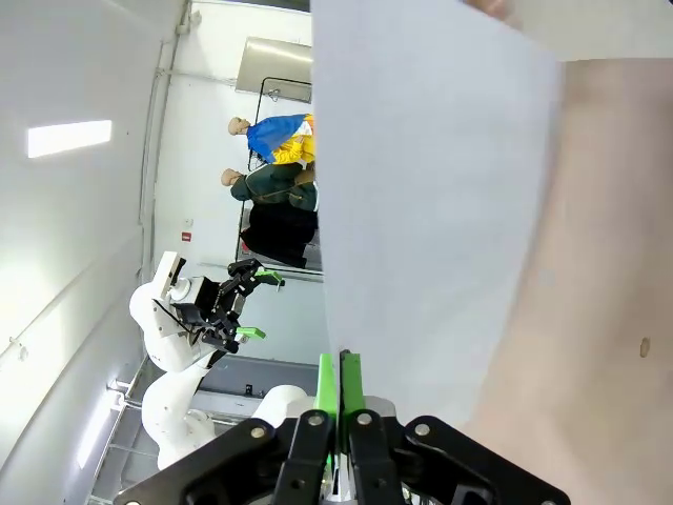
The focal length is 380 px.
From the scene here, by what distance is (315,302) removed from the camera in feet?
15.067

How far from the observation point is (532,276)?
1.289ft

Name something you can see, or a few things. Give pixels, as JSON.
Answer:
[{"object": "paper", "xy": [431, 210]}]

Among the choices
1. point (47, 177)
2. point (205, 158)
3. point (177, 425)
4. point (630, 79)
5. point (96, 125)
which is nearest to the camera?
point (630, 79)

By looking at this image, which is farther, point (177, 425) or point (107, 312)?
point (107, 312)

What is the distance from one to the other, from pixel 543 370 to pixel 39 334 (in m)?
2.689

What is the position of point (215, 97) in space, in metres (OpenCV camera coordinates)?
(-1.349, -1.768, 3.654)

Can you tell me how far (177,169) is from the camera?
389.4cm

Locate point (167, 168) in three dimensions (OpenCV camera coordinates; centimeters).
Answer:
(-194.5, -105.4, 387.8)

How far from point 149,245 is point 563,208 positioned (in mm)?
4469

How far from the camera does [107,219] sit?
2936mm

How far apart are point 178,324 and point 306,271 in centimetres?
401.1

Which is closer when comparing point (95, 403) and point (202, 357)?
point (202, 357)

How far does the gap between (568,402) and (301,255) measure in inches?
153.21

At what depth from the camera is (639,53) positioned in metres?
0.236

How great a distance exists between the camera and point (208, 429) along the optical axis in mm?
922

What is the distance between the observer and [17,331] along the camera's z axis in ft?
5.520

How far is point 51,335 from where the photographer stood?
204.1cm
